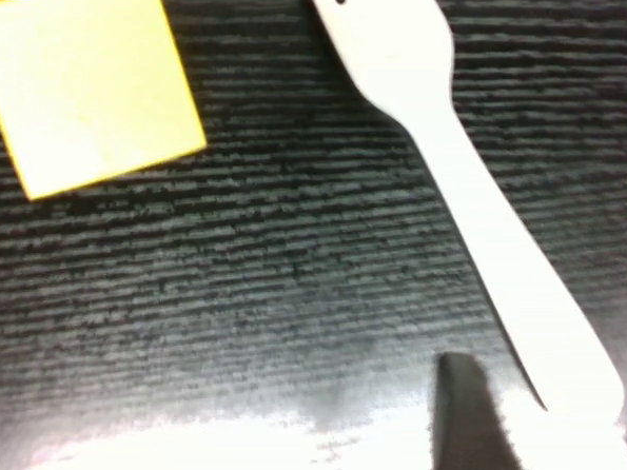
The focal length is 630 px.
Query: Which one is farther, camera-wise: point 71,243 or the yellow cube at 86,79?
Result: Point 71,243
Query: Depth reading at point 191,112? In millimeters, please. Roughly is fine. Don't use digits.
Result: One hundred thirty-three millimetres
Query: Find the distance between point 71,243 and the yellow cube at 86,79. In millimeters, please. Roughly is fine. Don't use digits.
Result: Fifty-two millimetres
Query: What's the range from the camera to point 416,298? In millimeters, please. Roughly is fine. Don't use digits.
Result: One hundred eighty-four millimetres
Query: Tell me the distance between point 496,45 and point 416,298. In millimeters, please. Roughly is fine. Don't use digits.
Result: Seventy-four millimetres
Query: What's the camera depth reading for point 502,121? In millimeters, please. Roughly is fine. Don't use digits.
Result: One hundred eighty millimetres
